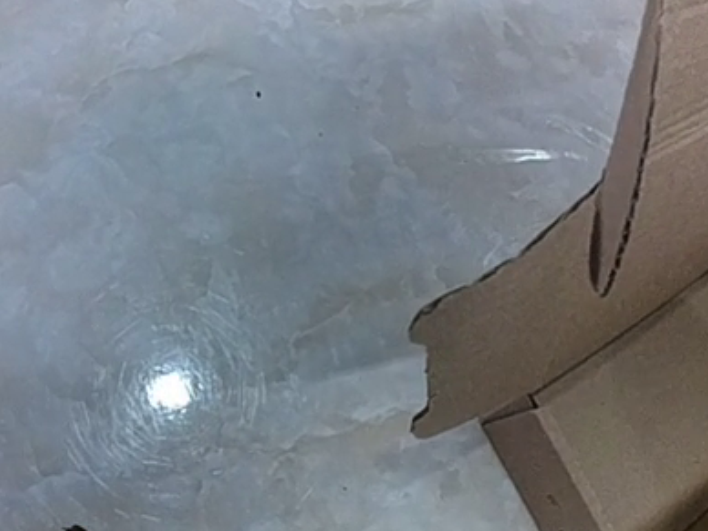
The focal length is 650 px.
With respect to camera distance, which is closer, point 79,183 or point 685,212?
point 685,212

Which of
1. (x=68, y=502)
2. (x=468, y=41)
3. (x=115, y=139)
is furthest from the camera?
(x=468, y=41)

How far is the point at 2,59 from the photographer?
10.10 inches

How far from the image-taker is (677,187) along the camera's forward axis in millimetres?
148

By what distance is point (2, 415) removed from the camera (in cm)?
20.4

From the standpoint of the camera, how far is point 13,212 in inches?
9.14

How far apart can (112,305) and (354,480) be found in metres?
0.109

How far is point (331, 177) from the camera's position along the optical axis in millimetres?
263

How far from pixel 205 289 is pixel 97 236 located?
0.048 m

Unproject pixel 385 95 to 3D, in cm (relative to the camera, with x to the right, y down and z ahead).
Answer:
(1.5, -7.6, 28.3)

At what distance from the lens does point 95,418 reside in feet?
0.692

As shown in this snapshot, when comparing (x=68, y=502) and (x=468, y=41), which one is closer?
(x=68, y=502)

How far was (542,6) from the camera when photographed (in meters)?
0.327

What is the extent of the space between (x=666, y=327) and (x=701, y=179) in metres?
0.128

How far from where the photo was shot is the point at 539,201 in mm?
278

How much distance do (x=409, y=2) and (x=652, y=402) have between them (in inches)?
8.74

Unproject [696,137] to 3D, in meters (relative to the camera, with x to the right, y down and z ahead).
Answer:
(0.079, -0.029, 0.133)

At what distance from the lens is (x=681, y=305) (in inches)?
10.63

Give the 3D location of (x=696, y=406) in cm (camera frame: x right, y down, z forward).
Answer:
(15.2, 6.2, 25.4)

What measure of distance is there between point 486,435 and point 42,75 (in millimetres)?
242

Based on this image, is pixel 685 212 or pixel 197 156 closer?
pixel 685 212

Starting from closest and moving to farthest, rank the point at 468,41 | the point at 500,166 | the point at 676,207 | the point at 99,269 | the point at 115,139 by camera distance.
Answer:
the point at 676,207, the point at 99,269, the point at 115,139, the point at 500,166, the point at 468,41

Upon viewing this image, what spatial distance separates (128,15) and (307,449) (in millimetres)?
212
